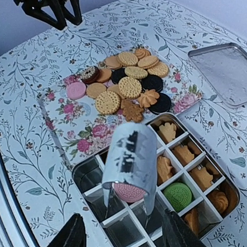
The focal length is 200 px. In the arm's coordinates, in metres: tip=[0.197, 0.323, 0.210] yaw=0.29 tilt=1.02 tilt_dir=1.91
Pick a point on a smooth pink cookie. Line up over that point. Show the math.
Smooth pink cookie: pixel (129, 192)
Going straight down, the gripper lands at: (132, 229)
Offset right in the picture ≈ -0.003 m
Offset up in the picture ≈ 0.047 m
Picture right, in the arm's axes = (cos(yaw), sin(yaw)) = (cos(0.29), sin(0.29)) = (0.958, 0.286)
Picture up, in the arm's axes = (-sin(yaw), cos(yaw)) = (-0.286, 0.958)
Move = offset right × picture right + offset up × picture up = -0.003 × (0.958, 0.286) + 0.047 × (-0.286, 0.958) = (-0.016, 0.044) m
New position = tip + move = (0.197, 0.323) + (-0.016, 0.044) = (0.181, 0.367) m
Distance to move = √((-0.016)² + 0.044²) = 0.047 m
Lined up before the move (within 0.02 m)? 0.047 ≥ 0.02, so no
